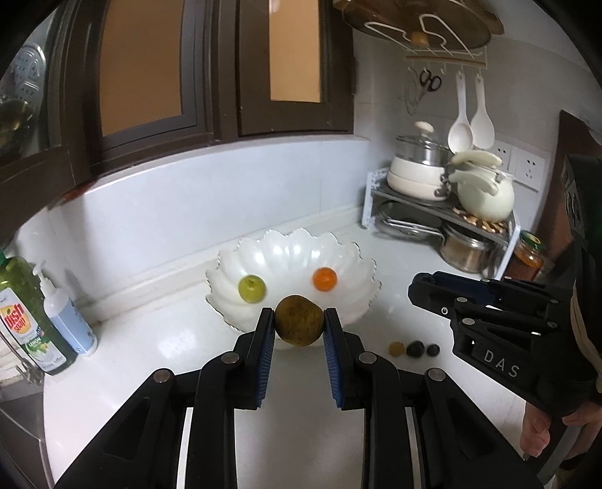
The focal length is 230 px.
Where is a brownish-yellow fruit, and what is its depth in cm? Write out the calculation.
Location: (300, 319)
Edge pixels: (299, 295), (299, 346)
Size in pixels = 346 − 295 = 51 px
Real size ≈ 2.6 cm
Distance = focal length × real size ÷ size in pixels = 230 × 2.6 ÷ 51 = 11.7 cm
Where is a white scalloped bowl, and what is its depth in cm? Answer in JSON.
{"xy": [287, 262], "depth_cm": 47.9}
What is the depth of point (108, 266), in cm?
32.6
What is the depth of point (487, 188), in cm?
32.7
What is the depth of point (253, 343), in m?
0.087
